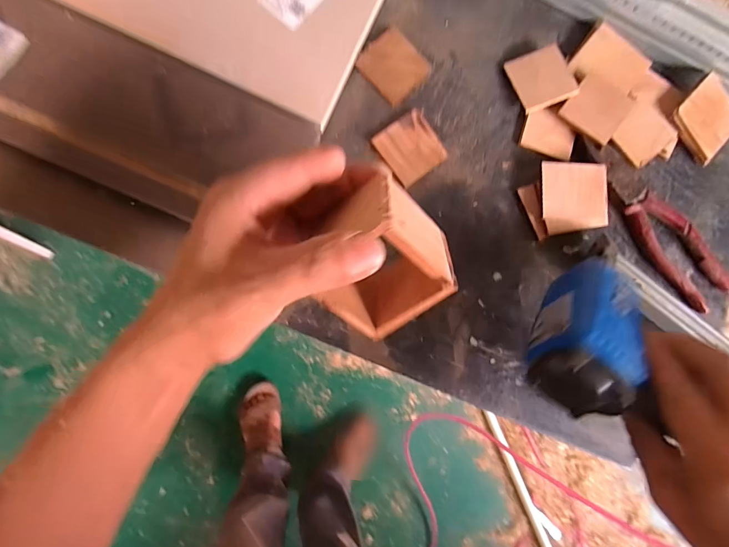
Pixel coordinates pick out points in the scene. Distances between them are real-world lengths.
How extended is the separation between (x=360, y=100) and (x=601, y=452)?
0.383 metres

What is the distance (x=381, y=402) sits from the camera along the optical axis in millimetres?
1149

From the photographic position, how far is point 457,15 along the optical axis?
369 millimetres

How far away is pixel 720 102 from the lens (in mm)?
375

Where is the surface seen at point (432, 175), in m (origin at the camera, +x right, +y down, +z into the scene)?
(0.061, -0.088, 0.356)

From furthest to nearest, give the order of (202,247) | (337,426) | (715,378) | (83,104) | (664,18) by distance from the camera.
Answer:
(337,426) > (664,18) > (83,104) > (715,378) > (202,247)

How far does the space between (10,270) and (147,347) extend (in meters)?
1.172

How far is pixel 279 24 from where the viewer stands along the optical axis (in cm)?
32.9

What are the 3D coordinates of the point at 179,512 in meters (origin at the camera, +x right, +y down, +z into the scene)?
(-0.487, 0.630, 1.045)

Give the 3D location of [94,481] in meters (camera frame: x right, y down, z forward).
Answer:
(-0.141, 0.109, 0.207)

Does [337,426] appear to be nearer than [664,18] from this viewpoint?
No

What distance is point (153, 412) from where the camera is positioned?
21.3 cm

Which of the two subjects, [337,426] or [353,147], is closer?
[353,147]

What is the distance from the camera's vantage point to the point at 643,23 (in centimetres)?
36.0

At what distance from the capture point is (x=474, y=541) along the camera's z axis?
3.815 feet

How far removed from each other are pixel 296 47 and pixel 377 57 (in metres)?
0.071

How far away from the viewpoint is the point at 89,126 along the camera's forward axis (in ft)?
0.995

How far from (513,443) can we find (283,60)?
3.923 feet

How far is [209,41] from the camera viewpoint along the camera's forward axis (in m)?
0.316

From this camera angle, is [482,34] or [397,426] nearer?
[482,34]

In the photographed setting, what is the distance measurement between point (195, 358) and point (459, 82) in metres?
0.323

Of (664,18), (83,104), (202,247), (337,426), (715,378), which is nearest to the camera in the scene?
(202,247)

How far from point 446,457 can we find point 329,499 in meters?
0.400
